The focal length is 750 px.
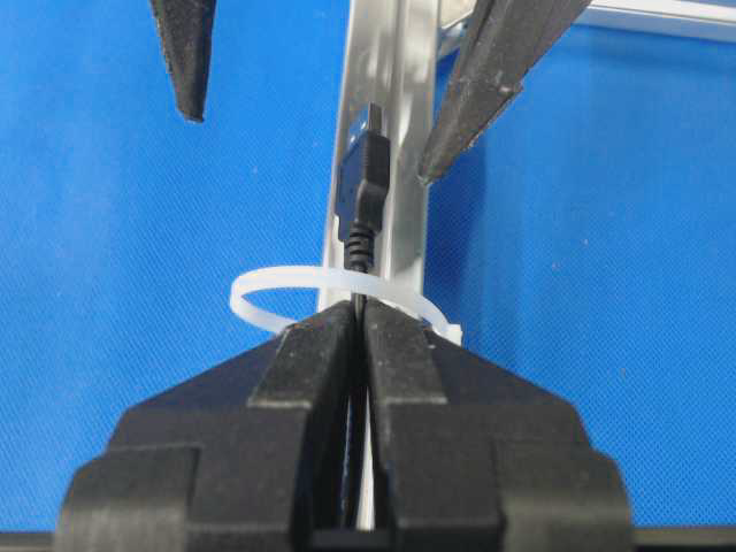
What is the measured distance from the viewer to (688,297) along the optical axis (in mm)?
249

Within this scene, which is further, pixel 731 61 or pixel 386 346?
pixel 731 61

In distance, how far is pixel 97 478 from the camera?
0.264ft

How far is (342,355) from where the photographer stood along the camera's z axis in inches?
5.22

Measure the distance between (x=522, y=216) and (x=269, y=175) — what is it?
0.289ft

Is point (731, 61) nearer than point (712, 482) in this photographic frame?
No

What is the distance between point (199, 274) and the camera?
24.2cm

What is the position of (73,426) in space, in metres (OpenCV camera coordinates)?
(-0.086, 0.041, 0.222)

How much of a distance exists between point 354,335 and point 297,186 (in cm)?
12.4

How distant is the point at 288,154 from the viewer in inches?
10.27

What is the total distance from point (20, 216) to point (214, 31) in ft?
0.321

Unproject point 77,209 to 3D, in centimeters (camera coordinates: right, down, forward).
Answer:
(-9.5, -2.6, 24.8)

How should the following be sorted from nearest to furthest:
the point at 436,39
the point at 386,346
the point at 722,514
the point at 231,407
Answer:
the point at 231,407
the point at 386,346
the point at 722,514
the point at 436,39

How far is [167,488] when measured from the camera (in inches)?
3.13

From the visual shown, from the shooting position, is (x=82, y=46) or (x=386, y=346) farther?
(x=82, y=46)

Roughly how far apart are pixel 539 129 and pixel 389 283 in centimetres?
13.8

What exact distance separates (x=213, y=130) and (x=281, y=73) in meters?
0.034

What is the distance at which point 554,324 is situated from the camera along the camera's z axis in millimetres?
243

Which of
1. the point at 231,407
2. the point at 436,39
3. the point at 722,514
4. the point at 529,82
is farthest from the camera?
the point at 529,82

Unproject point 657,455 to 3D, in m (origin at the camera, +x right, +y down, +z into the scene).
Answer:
(0.090, 0.052, 0.229)

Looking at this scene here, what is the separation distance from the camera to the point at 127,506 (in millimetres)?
79

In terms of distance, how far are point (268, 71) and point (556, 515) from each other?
228 mm

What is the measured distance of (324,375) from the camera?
0.368ft
